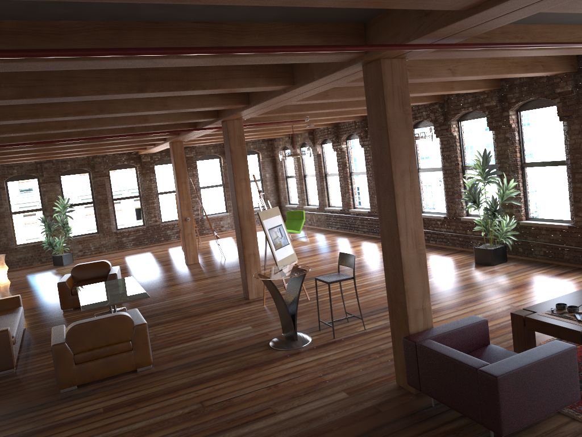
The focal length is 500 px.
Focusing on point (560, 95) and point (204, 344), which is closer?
point (204, 344)

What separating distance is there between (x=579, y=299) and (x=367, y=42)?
335cm

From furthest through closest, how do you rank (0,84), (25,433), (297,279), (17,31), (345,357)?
1. (297,279)
2. (345,357)
3. (25,433)
4. (0,84)
5. (17,31)

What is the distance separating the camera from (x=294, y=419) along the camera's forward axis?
177 inches

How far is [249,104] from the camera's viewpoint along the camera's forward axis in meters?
7.05

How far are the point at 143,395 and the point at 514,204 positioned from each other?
7.16m

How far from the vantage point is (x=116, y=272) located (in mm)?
9611

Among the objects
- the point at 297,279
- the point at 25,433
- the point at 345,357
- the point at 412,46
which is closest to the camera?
the point at 412,46

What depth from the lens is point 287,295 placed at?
650cm

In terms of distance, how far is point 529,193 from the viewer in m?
9.11

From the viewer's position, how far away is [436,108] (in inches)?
410

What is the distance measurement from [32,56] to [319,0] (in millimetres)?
1598

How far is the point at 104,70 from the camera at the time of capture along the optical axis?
4.86 m

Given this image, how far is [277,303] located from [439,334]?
2422 millimetres

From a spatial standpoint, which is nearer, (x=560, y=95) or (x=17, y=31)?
(x=17, y=31)

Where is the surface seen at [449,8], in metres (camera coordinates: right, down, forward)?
(1.01, -1.19, 3.22)

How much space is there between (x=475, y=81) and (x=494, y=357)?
575cm

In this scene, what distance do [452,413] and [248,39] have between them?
3515mm

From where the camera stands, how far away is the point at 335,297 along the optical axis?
321 inches

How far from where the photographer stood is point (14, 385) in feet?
19.9

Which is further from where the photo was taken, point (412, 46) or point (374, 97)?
point (374, 97)

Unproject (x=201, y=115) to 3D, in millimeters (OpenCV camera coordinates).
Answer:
(-1467, -1309, 8253)

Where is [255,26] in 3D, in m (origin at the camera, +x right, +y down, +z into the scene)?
(-0.28, -1.32, 3.94)
